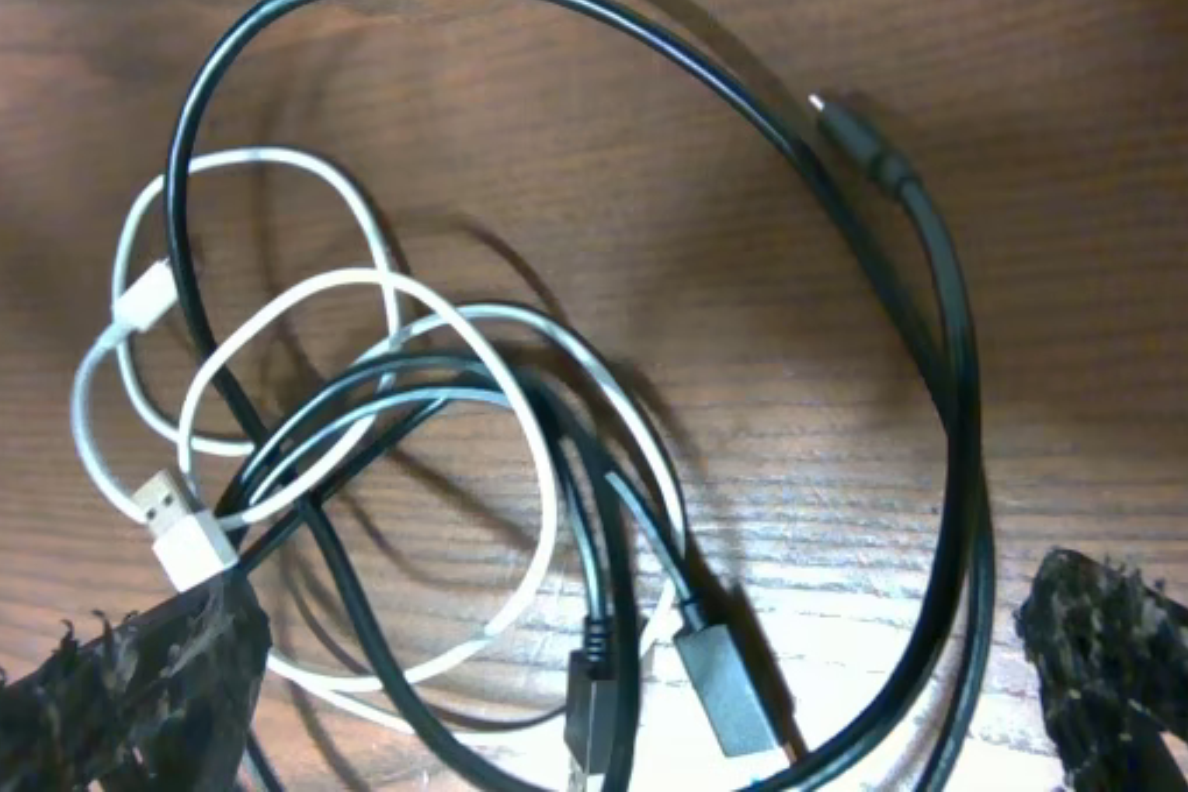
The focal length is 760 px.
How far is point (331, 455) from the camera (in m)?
0.18
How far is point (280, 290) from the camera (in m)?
0.20
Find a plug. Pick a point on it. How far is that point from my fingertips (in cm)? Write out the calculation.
Where the fingertips would meet: at (624, 647), depth: about 9.5 cm
Plug: at (192, 543), depth: about 17.8 cm
Forward = object depth - fingertip depth = 17.8 - 9.5 = 8.3 cm
Right of the fingertips: about -10.2 cm
Down from the fingertips: about 0.6 cm
Distance = sqrt(forward^2 + right^2 + down^2) = sqrt(8.3^2 + (-10.2)^2 + 0.6^2) = 13.2 cm
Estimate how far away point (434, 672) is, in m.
0.18
